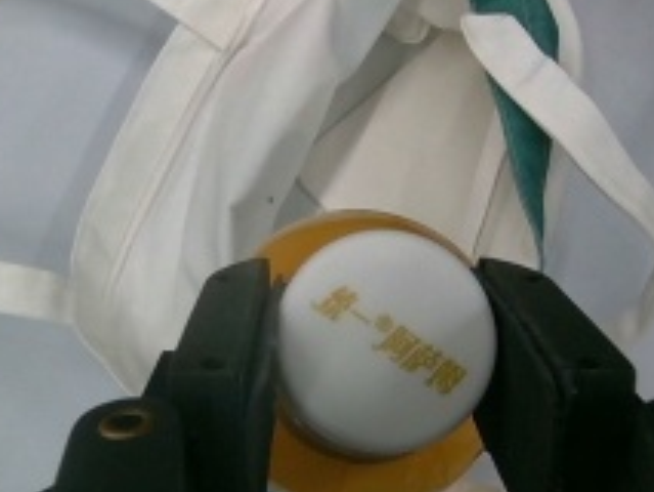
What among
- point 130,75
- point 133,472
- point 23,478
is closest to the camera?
point 133,472

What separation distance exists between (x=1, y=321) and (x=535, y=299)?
344mm

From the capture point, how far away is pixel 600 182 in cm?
28.7

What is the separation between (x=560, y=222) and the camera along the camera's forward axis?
0.386 m

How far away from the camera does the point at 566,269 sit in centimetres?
38.1

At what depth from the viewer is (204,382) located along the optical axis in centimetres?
7.3

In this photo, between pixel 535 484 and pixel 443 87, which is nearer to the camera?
pixel 535 484

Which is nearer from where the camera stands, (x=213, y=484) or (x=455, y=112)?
(x=213, y=484)

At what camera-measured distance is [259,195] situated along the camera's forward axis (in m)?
0.303

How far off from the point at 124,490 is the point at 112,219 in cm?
30.0

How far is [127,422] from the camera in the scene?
0.234ft

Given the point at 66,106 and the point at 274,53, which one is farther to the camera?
the point at 66,106

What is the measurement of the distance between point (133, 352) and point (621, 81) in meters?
0.323

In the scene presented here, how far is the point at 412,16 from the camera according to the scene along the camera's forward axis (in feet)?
1.222

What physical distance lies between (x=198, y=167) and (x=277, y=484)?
0.867ft

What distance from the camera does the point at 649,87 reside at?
1.339 ft

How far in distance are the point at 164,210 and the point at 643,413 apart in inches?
12.29

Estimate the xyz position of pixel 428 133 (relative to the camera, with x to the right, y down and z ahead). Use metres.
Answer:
(0.059, -0.065, 0.393)

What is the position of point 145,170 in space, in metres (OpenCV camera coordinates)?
(-0.096, -0.040, 0.354)

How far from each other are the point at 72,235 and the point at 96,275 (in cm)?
5.5

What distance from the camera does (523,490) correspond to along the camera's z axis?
84mm

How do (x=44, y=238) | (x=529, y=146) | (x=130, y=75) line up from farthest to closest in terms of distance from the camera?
1. (x=130, y=75)
2. (x=44, y=238)
3. (x=529, y=146)

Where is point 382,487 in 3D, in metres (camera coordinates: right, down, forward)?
(0.008, 0.036, 0.099)
